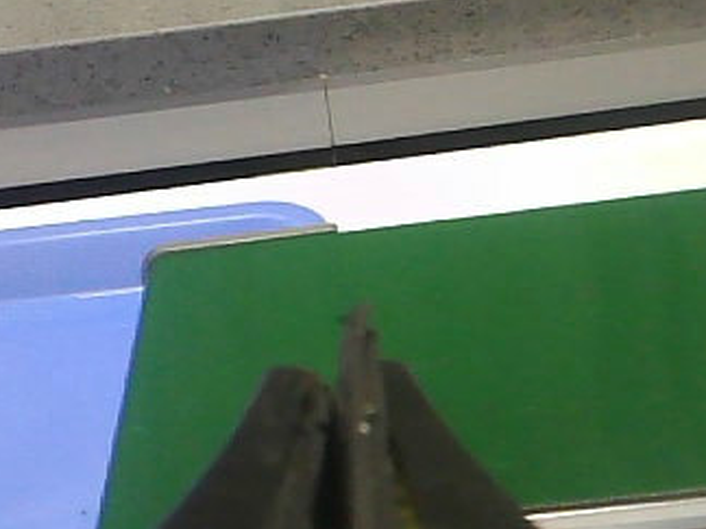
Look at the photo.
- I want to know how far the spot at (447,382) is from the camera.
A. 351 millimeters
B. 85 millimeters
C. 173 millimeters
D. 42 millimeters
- A.
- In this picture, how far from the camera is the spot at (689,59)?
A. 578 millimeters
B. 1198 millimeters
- A.
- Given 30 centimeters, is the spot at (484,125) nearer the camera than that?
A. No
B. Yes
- A.
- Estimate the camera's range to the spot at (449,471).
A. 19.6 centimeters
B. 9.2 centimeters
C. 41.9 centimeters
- B.
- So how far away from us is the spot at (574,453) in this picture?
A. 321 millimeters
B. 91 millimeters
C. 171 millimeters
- A.
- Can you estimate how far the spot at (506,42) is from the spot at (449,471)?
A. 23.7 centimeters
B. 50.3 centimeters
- B.
